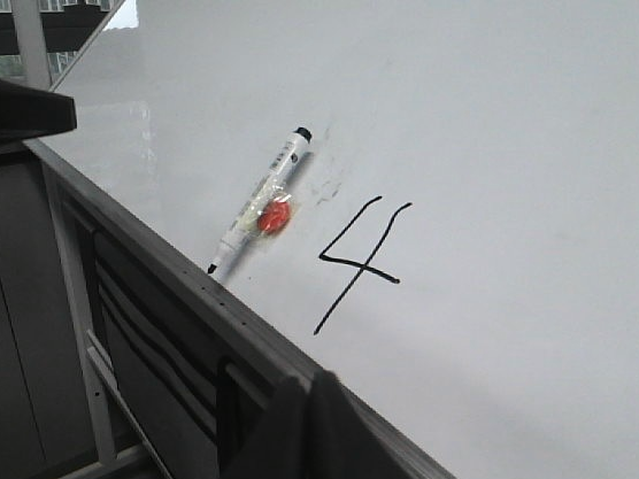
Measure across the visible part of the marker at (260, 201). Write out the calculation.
Real size ~ 12.7 cm
Edges: (216, 269), (307, 130)
Apparent size = sqrt((307 - 216)**2 + (269 - 130)**2) = 166 px
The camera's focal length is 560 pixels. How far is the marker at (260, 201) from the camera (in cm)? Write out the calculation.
Depth = focal length * real size / apparent size = 560 * 12.7 / 166 = 42.8 cm
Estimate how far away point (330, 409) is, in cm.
9.5
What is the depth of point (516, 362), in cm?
27.2
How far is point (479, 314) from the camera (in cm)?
29.4
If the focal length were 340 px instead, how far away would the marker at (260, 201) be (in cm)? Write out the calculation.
Depth = focal length * real size / apparent size = 340 * 12.7 / 166 = 26.0 cm
